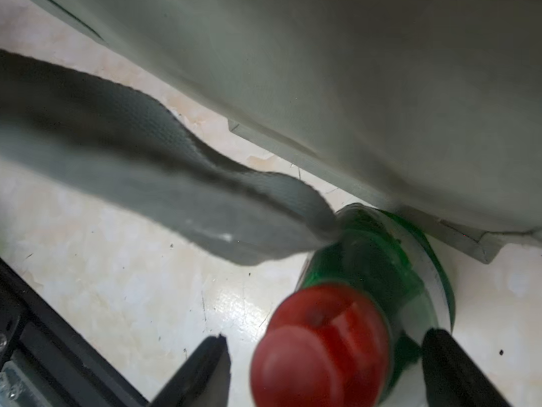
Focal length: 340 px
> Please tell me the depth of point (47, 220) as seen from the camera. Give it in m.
0.443 metres from the camera.
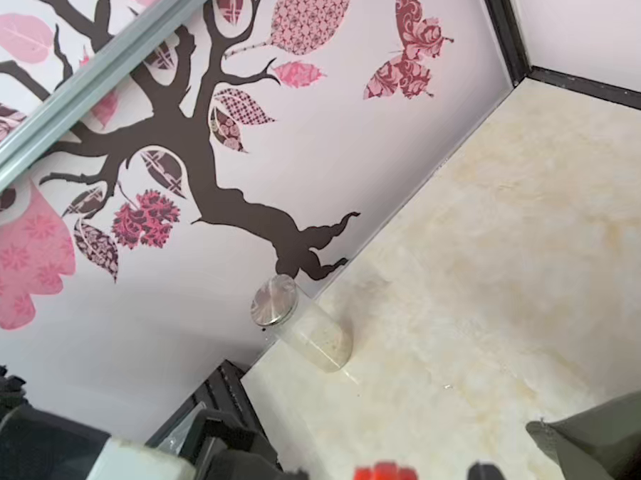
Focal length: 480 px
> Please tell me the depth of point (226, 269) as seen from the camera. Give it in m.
0.786 metres from the camera.
